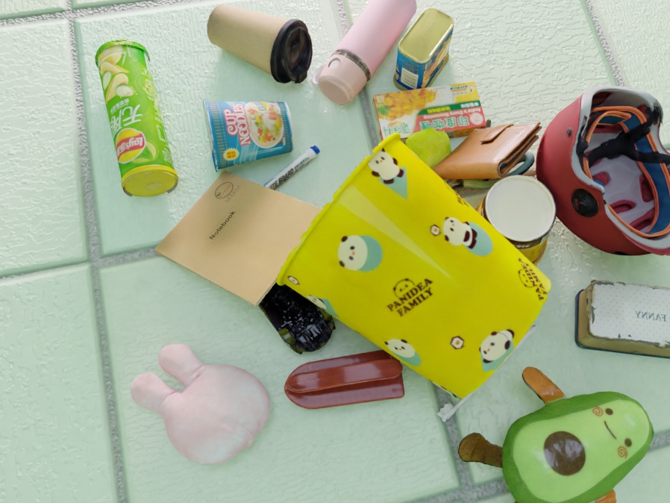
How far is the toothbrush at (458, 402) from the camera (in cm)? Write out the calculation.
Opposite edges: (535, 324), (441, 420)
True size across the line of sight ≈ 17.5 cm
Size in the image = sqrt((535 - 441)^2 + (420 - 324)^2) = 134 px
Focal length ≈ 680 px
Depth = focal length * true size / size in the image = 680 * 17.5 / 134 = 88.8 cm
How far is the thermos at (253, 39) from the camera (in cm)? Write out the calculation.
Opposite edges: (207, 34), (312, 56)
True size across the line of sight ≈ 15.6 cm
Size in the image = sqrt((312 - 207)^2 + (56 - 34)^2) = 107 px
Depth = focal length * true size / size in the image = 680 * 15.6 / 107 = 99.1 cm
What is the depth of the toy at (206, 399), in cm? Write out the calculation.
Opposite edges: (158, 353), (254, 441)
True size across the line of sight ≈ 15.6 cm
Size in the image = sqrt((254 - 158)^2 + (441 - 353)^2) = 130 px
Depth = focal length * true size / size in the image = 680 * 15.6 / 130 = 81.6 cm
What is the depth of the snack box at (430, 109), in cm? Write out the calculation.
Opposite edges: (377, 121), (482, 107)
True size across the line of sight ≈ 15.6 cm
Size in the image = sqrt((482 - 377)^2 + (121 - 107)^2) = 106 px
Depth = focal length * true size / size in the image = 680 * 15.6 / 106 = 100.1 cm
